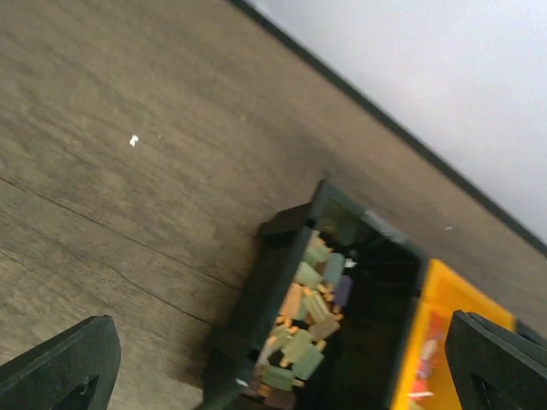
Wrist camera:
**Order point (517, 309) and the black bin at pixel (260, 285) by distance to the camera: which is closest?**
black bin at pixel (260, 285)

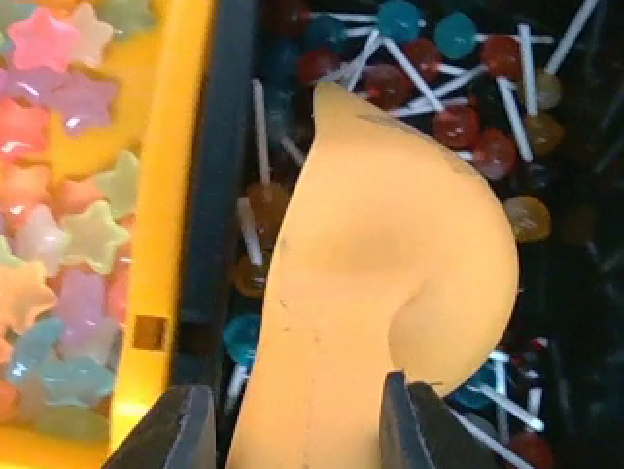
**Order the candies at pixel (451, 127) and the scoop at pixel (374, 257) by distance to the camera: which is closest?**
scoop

